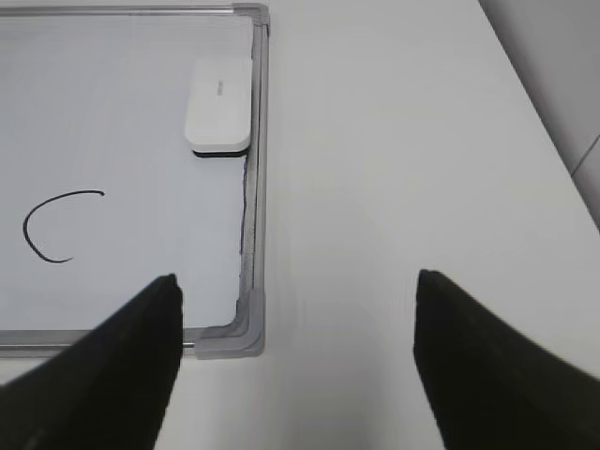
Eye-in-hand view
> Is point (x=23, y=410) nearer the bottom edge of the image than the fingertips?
Yes.
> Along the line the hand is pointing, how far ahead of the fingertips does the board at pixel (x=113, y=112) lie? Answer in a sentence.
The approach-axis offset between the TCP and the board at pixel (x=113, y=112) is 38.0 cm.
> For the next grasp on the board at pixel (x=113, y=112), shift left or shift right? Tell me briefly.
The board at pixel (x=113, y=112) lies to the gripper's left.
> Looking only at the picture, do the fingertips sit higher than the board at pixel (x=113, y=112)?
No.
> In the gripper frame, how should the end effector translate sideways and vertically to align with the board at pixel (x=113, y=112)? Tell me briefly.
The gripper should go 18.2 cm left and 3.5 cm down.
